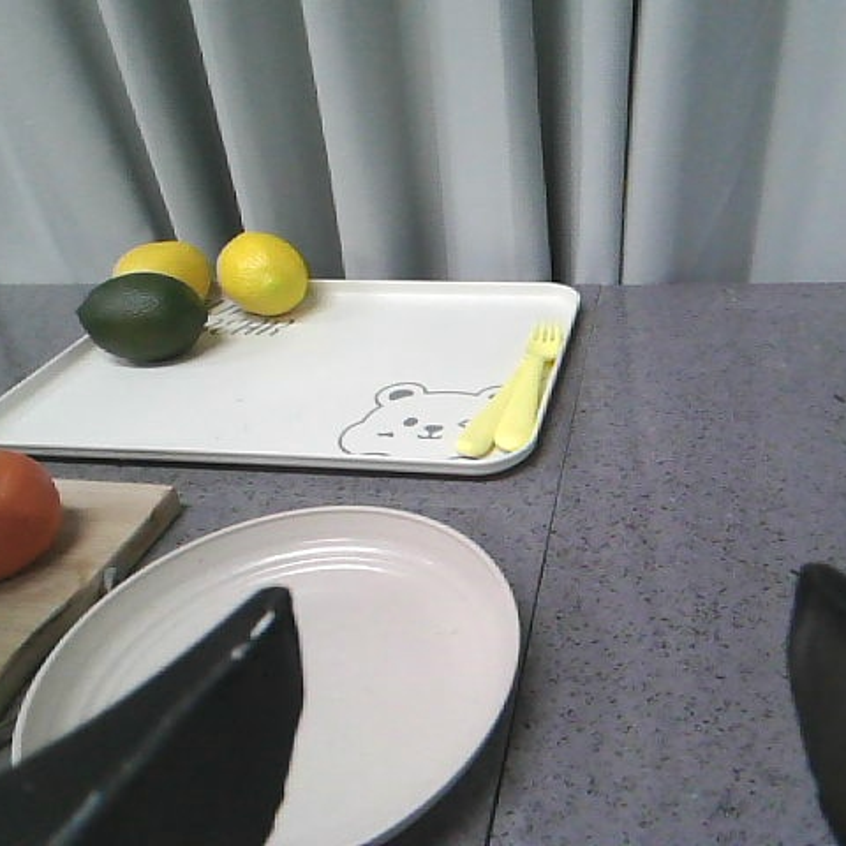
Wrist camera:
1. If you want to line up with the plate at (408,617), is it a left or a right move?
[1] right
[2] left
[2]
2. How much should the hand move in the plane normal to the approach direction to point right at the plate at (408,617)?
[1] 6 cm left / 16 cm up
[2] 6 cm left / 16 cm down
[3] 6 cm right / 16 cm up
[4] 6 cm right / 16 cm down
[2]
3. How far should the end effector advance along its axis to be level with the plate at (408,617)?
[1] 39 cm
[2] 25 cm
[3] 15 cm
[2]
